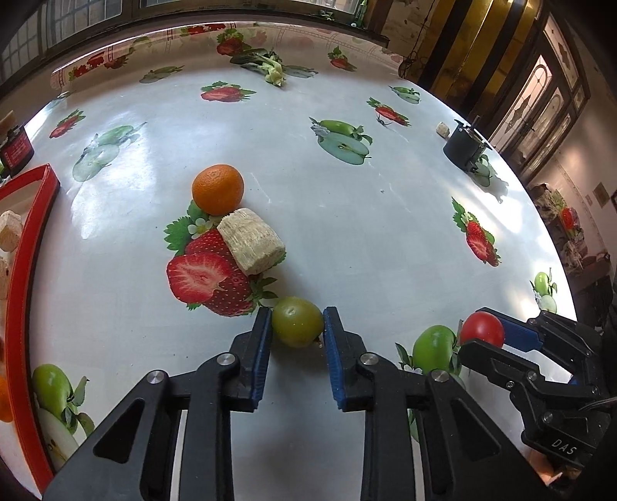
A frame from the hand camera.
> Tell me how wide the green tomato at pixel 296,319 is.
~2.6 cm.
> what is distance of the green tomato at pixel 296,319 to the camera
~11.0 cm.
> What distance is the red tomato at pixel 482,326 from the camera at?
~10.0 cm.
